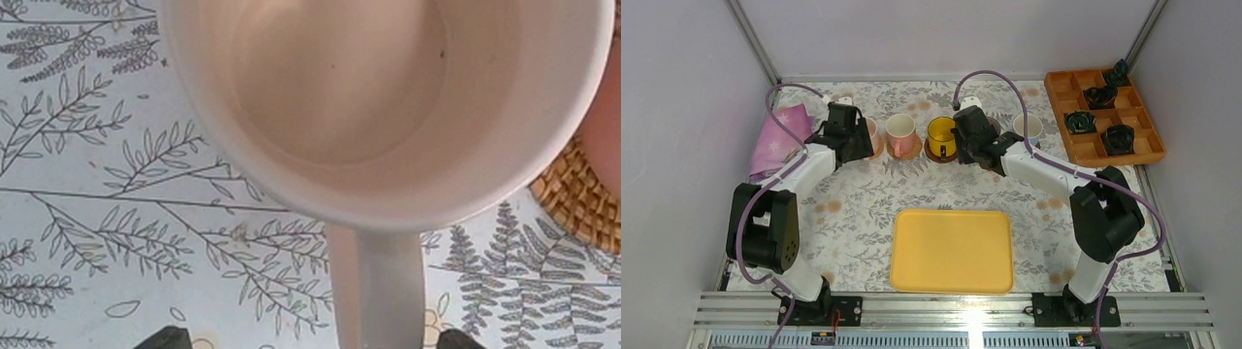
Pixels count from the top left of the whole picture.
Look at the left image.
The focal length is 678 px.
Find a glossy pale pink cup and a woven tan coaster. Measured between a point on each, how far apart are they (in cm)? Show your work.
Glossy pale pink cup: pixel (377, 5), depth ≈ 20.7 cm
Woven tan coaster: pixel (585, 205), depth ≈ 23.0 cm
Difference in the image plane ≈ 9.4 cm
Depth difference = 23.0 - 20.7 = 2.3 cm
Distance = √(difference in the image plane² + depth difference²) = √(9.4² + 2.3²) = 9.7 cm
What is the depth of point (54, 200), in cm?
21.6
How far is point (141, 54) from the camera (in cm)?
21.3
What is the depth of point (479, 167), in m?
0.146
